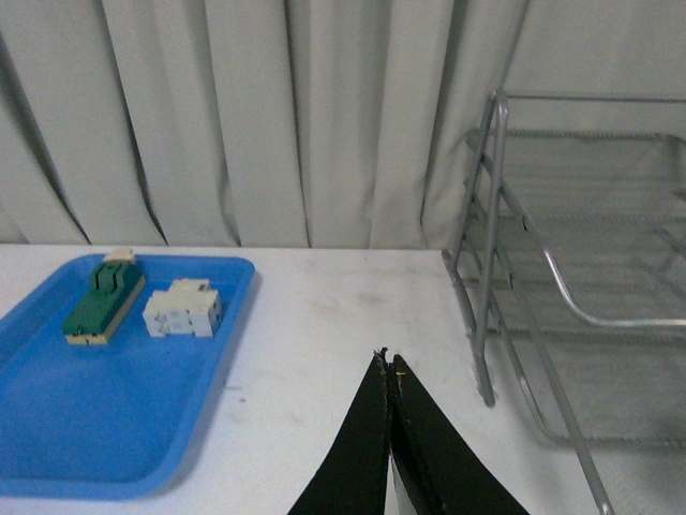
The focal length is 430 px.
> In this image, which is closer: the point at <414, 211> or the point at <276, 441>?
point at <276, 441>
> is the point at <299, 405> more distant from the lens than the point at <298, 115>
nope
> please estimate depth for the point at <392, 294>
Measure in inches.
22.5
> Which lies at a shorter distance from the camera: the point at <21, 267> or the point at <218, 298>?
point at <218, 298>
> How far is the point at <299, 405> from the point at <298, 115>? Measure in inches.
13.7
